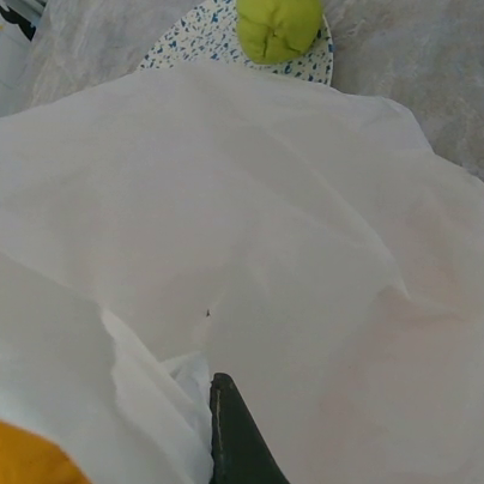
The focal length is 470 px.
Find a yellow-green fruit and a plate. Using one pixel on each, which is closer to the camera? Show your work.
Yellow-green fruit: at (280, 5), depth ≈ 33.3 cm
Plate: at (203, 35), depth ≈ 47.2 cm
Compare the depths: 33.3 < 47.2
Answer: yellow-green fruit
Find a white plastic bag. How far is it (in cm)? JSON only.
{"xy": [274, 227], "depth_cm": 26.8}
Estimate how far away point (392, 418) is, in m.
0.239
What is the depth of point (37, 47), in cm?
74.4
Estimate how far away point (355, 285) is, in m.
0.262
